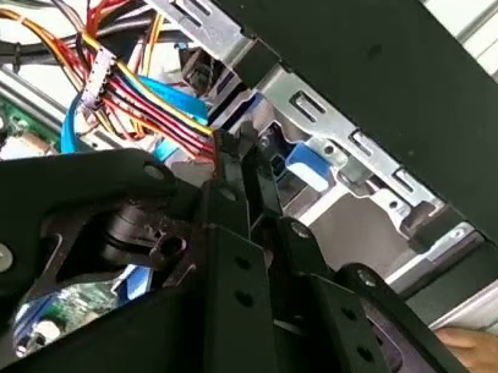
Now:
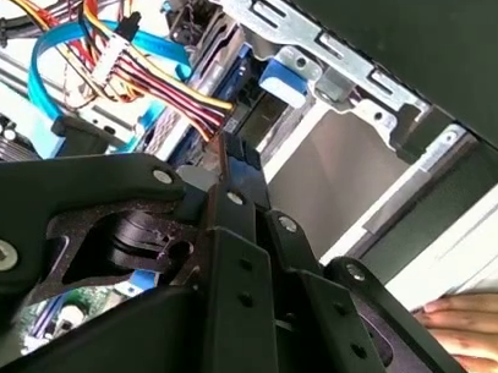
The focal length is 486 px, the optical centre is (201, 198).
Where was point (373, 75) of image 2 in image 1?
[398, 173]
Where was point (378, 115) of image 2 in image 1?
[394, 203]
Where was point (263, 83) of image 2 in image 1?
[289, 165]
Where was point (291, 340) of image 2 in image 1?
on the gripper
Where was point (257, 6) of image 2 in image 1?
[299, 100]
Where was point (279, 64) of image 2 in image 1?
[307, 148]
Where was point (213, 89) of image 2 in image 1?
hidden
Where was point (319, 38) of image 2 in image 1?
[353, 135]
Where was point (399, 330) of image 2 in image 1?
on the gripper
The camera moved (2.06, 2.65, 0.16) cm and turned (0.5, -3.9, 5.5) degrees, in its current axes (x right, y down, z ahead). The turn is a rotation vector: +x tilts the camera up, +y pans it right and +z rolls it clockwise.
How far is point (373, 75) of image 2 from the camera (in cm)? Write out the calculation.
Same point in image 1: (398, 173)
Lens distortion: small
With the camera's turn undone = (398, 173) rotated by (-0.5, 3.9, -5.5) degrees = (434, 156)
Disparity in y = 156 − 75 = 81 px
Pixels from centre = 156 − 198 = -42 px
Depth = (focal length × move down − pixels from centre × move ahead) ÷ disparity = (486 × 2.65 − (-42) × 0.16) ÷ 81 = (1287.9 − (-6.72)) ÷ 81 = 1294.62 ÷ 81 = 16.0 cm
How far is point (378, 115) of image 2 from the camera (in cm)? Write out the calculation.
Same point in image 1: (394, 203)
Lens distortion: small
With the camera's turn undone = (394, 203) rotated by (-0.5, 3.9, -5.5) degrees = (433, 187)
Disparity in y = 187 − 115 = 72 px
Pixels from centre = 187 − 198 = -11 px
Depth = (focal length × move down − pixels from centre × move ahead) ÷ disparity = (486 × 2.65 − (-11) × 0.16) ÷ 72 = (1287.9 − (-1.76)) ÷ 72 = 1289.66 ÷ 72 = 17.9 cm
